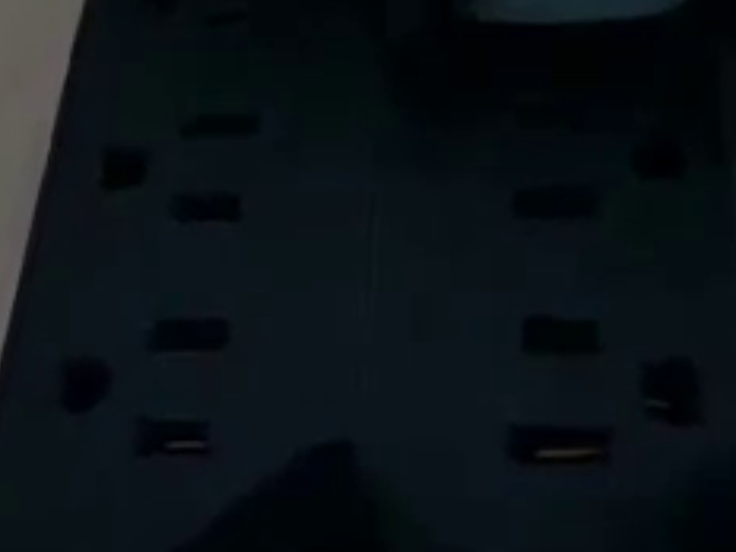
Q1. 7 centimeters: is the spot at 157,179 farther than that from the camera? (yes/no)
A1. Yes.

Q2. The spot at 195,90 is how far from the camera?
A2. It's about 12.0 centimeters away.

Q3. Estimate the real-world distance between the black power strip at 401,306 and the spot at 242,341.
A3. Roughly 1.7 centimeters.

Q4. Can you estimate how far the spot at 26,426 is from the spot at 195,90?
A4. Looks like 4.3 centimeters.

